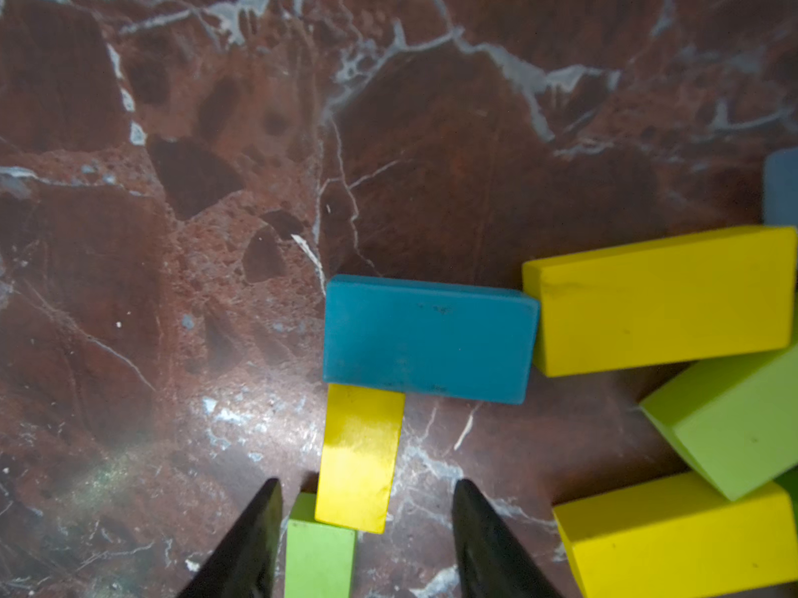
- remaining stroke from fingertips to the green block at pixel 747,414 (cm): 0.8
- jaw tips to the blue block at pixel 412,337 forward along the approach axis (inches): 0.8
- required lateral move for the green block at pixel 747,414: right
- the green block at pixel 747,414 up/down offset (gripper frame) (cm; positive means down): -2.0
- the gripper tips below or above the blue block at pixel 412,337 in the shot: below
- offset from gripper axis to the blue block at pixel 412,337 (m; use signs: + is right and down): (0.013, -0.035)
